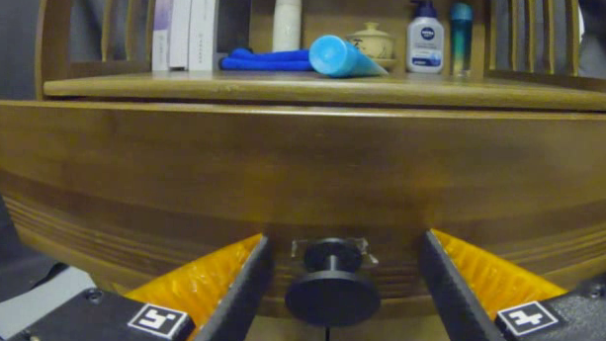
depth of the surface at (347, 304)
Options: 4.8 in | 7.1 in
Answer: 4.8 in
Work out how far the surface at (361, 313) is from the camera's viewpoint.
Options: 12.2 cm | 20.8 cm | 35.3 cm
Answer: 12.2 cm
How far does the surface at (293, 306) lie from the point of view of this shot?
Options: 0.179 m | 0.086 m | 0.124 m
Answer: 0.124 m
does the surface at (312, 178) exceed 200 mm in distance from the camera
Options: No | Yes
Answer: No
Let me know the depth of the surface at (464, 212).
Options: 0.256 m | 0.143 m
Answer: 0.143 m
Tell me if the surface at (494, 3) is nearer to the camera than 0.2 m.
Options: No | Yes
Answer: No
